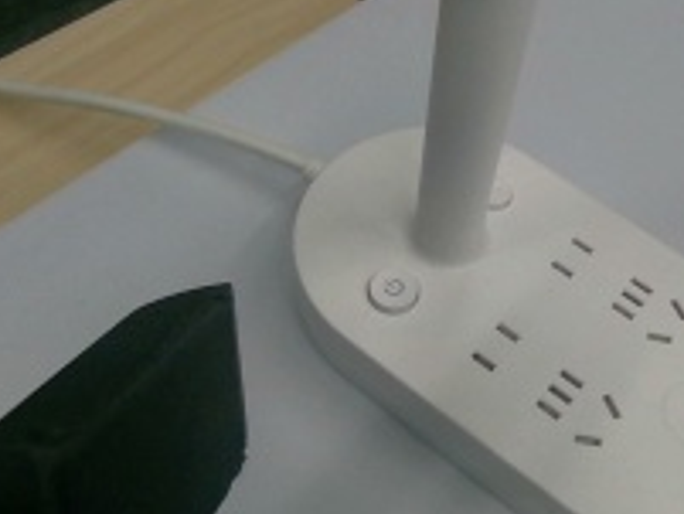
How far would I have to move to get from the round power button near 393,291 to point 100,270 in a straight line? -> 0.108 m.
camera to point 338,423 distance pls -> 0.242 m.
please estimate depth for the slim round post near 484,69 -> 0.171 m.
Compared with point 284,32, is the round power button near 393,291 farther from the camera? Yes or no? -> No.
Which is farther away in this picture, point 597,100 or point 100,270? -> Point 597,100.
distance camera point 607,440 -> 0.204 m.
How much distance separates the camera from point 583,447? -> 0.203 m.
